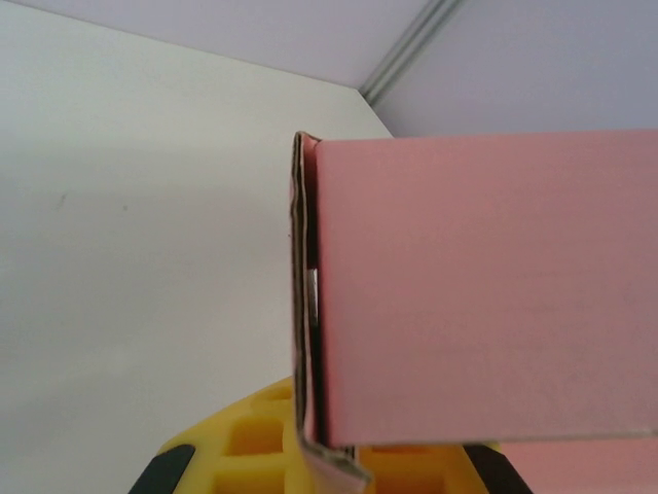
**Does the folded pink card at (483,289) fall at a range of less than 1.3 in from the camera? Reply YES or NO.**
NO

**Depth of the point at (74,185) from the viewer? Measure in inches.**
about 11.3 in

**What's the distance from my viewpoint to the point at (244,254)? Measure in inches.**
about 13.6 in

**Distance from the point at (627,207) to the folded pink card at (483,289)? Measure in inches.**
about 1.1 in

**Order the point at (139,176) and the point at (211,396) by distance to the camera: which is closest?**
the point at (211,396)

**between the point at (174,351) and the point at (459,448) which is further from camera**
the point at (174,351)

